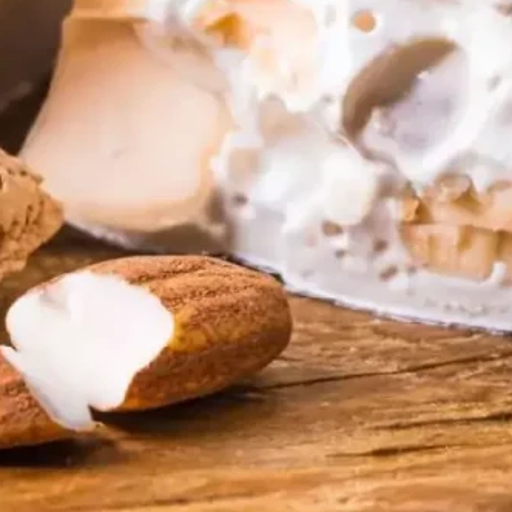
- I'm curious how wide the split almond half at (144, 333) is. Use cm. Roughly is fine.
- About 1 cm across.
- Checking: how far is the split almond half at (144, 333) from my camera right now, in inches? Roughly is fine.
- Close to 7 in.
